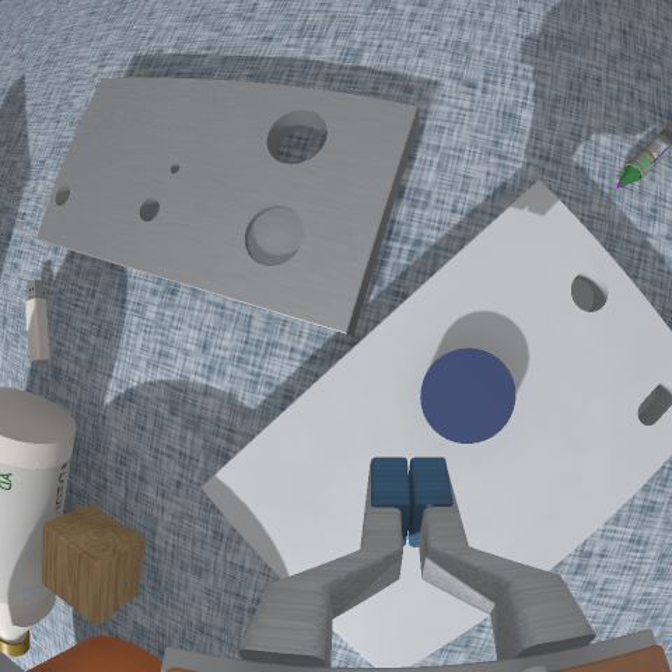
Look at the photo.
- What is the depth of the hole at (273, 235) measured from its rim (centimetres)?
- approx. 0.4 cm
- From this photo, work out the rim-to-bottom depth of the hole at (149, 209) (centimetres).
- approx. 1.1 cm
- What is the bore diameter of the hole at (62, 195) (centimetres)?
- approx. 1.3 cm
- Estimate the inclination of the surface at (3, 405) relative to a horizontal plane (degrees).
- approx. 90 deg
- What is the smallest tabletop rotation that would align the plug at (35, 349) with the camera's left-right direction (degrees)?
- approx. 80 deg
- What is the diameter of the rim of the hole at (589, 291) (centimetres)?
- approx. 1.7 cm
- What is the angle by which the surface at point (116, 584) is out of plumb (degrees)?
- approx. 0 deg
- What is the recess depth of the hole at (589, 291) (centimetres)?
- approx. 1.7 cm
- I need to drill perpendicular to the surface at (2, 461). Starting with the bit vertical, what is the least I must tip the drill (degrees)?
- approx. 38 deg
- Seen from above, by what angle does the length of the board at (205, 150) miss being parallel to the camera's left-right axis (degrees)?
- approx. 17 deg
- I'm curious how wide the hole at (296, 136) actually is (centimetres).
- approx. 2.9 cm
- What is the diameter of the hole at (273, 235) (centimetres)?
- approx. 2.8 cm
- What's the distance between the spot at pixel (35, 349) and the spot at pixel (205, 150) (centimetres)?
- approx. 15.5 cm
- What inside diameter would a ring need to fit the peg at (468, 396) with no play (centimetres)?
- approx. 3.6 cm
